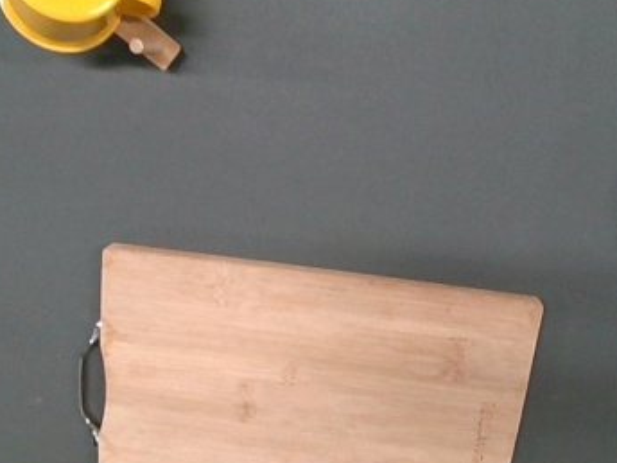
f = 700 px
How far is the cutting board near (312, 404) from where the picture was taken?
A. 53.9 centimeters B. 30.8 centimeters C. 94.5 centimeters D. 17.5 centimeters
A.
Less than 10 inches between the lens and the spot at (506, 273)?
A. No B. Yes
A.
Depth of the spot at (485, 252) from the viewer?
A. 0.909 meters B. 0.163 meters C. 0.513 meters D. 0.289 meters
C.
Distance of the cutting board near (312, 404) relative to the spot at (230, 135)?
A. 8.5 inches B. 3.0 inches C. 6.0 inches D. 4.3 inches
A.
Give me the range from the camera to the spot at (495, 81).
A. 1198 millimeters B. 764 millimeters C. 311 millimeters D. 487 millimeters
D.
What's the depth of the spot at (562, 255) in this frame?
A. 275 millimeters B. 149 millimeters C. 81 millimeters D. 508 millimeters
D.
